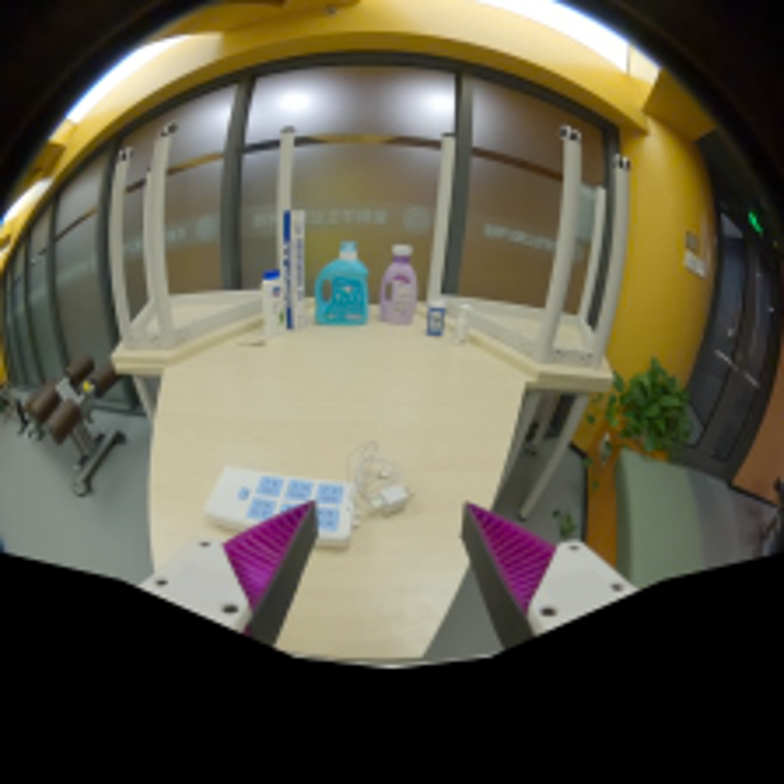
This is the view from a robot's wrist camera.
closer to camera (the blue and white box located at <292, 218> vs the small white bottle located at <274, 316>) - the blue and white box
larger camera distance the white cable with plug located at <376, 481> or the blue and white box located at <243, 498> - the white cable with plug
